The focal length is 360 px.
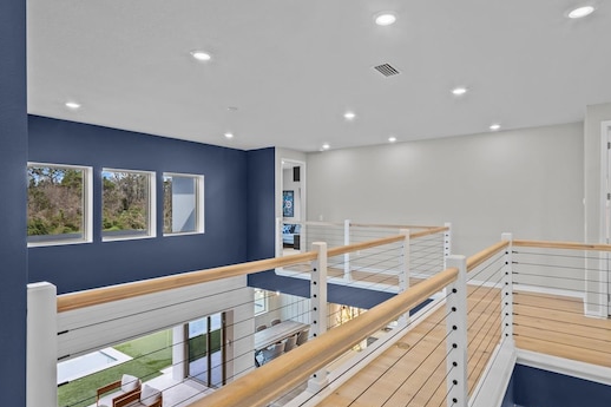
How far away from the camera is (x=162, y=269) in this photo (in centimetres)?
598

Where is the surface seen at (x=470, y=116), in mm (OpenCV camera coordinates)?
(2075, -1095, 4487)

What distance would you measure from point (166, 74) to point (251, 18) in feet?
4.32

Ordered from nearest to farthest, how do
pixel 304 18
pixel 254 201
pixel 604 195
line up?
pixel 304 18, pixel 604 195, pixel 254 201

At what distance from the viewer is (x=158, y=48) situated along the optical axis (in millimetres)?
2764

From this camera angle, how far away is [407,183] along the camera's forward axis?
6.13m

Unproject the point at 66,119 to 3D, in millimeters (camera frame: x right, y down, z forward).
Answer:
(-3124, -1094, 4937)

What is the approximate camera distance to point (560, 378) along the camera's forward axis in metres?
2.52

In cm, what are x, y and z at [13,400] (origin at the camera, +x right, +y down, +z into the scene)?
(-57, 39, 73)

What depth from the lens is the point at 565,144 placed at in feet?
15.5

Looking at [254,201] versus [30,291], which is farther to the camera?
[254,201]

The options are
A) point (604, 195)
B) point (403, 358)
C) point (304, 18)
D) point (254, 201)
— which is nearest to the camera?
point (304, 18)

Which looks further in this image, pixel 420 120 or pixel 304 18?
pixel 420 120

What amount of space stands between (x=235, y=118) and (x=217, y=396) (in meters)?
4.48

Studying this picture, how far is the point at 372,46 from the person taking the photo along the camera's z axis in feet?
8.73

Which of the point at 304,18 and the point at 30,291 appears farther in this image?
the point at 304,18

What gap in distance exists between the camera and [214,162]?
678 cm

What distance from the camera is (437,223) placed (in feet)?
19.0

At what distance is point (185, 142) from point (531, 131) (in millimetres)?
5406

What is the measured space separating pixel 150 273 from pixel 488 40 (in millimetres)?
5485

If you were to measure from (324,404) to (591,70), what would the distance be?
340cm

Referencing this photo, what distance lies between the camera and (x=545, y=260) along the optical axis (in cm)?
497

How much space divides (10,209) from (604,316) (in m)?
4.95
